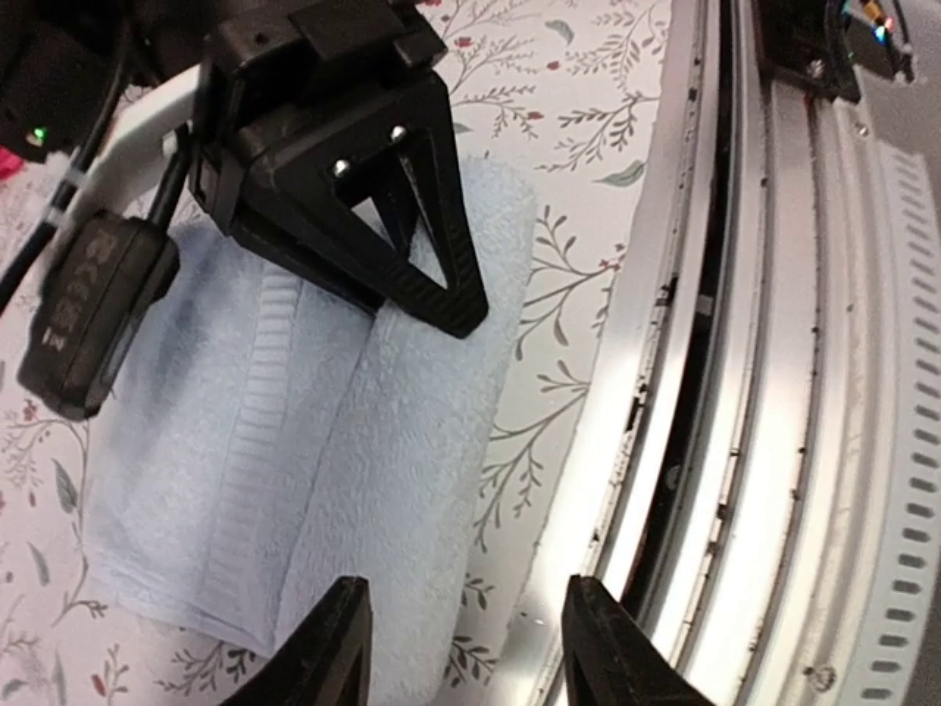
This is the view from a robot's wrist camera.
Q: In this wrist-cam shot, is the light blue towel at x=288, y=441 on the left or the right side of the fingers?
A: Left for the light blue towel.
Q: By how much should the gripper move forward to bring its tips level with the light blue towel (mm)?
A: It's 75 millimeters.
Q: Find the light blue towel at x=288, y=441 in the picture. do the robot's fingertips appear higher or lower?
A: In the picture, the robot's fingertips appear lower than the light blue towel at x=288, y=441.
